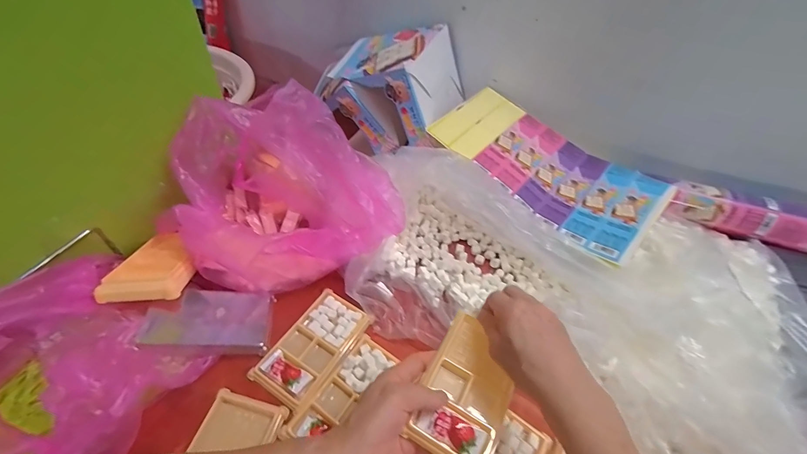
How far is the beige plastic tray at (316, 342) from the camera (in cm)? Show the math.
Endpoints: (350, 303), (270, 393)
Real size ≈ 14.6 cm
Apparent size = √((350 − 270)² + (393 − 303)²) = 120 px
Focal length ≈ 350 px
Depth = focal length × real size / apparent size = 350 × 14.6 / 120 = 42.6 cm
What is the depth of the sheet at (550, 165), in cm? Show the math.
Endpoints: (440, 117), (647, 227)
Real size ≈ 35.9 cm
Apparent size = √((647 − 440)² + (227 − 117)²) = 234 px
Depth = focal length × real size / apparent size = 350 × 35.9 / 234 = 53.7 cm
